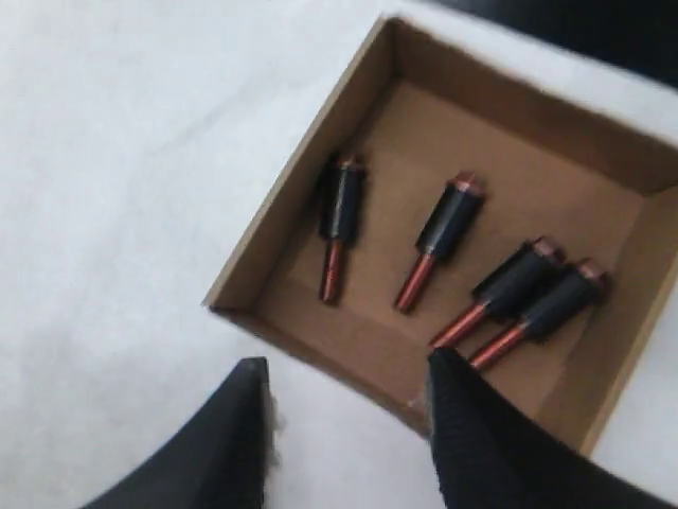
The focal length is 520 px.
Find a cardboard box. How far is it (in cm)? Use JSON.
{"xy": [573, 175], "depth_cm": 27.2}
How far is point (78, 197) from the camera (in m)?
0.283
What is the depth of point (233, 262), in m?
0.222
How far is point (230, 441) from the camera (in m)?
0.083
